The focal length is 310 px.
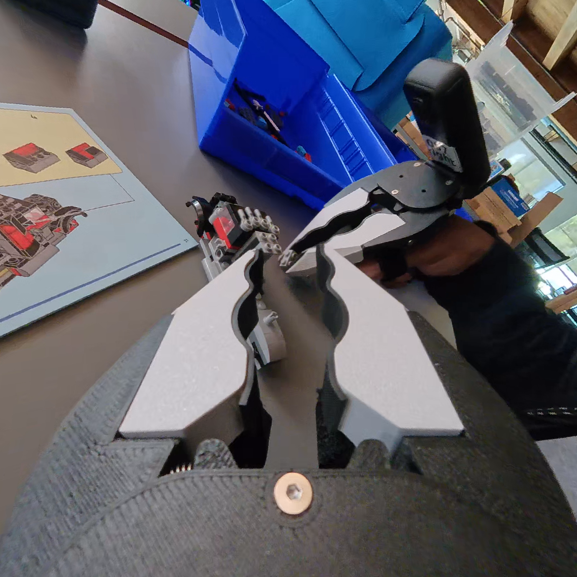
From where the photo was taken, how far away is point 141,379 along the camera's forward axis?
7.5 centimetres

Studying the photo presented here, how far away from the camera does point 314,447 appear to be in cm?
18.9

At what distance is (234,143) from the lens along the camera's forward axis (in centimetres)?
28.0

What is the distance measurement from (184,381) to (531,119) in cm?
192.7

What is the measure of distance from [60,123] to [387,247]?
24.0 centimetres

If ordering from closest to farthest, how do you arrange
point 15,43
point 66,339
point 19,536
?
point 19,536, point 66,339, point 15,43

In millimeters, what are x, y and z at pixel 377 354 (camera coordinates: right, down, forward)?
(23, 17, 81)

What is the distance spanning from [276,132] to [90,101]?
10.23 inches

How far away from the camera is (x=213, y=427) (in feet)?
0.22

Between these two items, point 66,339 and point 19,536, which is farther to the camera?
point 66,339

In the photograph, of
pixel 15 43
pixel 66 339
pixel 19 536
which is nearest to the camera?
pixel 19 536

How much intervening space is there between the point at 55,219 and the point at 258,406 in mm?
147

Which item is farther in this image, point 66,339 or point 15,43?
point 15,43

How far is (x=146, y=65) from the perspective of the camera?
1.056ft

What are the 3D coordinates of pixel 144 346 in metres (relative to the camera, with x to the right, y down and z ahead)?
(-0.038, 0.016, 0.084)

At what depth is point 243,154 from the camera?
0.963ft

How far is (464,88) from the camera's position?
0.647ft

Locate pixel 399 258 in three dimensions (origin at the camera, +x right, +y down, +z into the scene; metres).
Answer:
(0.093, -0.025, 0.256)

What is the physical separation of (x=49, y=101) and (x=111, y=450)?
0.24 metres

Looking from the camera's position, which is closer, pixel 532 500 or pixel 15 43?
pixel 532 500

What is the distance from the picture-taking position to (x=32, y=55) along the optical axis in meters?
0.22

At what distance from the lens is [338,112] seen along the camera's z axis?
17.80 inches
